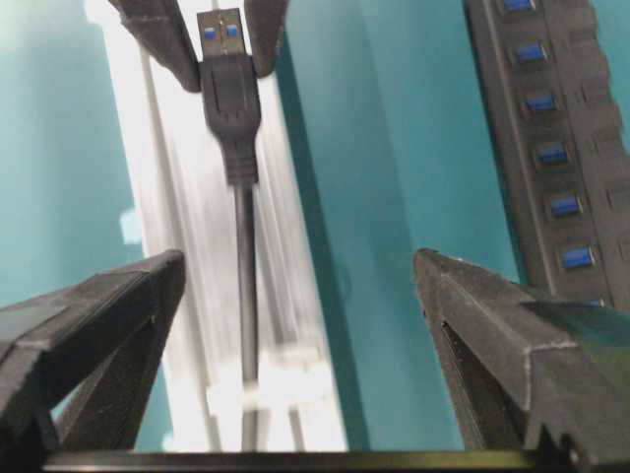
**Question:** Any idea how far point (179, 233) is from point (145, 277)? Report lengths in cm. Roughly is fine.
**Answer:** 11 cm

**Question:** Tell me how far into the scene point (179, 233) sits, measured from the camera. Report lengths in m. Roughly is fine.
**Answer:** 0.23 m

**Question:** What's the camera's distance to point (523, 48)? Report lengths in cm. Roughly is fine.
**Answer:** 25 cm

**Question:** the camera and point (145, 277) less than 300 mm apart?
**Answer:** yes

